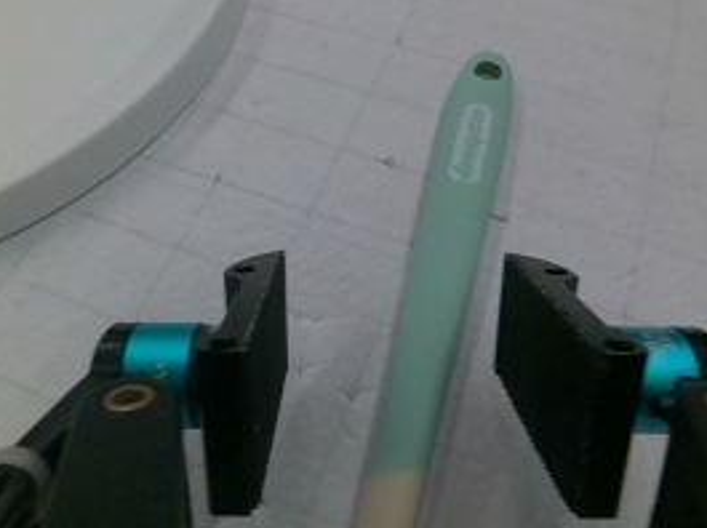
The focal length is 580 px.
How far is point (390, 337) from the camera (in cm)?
11.8
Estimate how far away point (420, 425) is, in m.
0.102
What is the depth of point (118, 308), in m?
0.120
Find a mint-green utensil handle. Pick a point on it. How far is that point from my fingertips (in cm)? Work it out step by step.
Where the fingertips would meet: at (388, 310), depth ≈ 11.4 cm
Mint-green utensil handle: at (446, 257), depth ≈ 11.8 cm
Forward = object depth − fingertip depth = 11.8 − 11.4 = 0.4 cm
Right of the fingertips ≈ 1.2 cm
Down from the fingertips ≈ -1.0 cm
Distance = √(forward² + right² + down²) = √(0.4² + 1.2² + (-1.0)²) = 1.6 cm
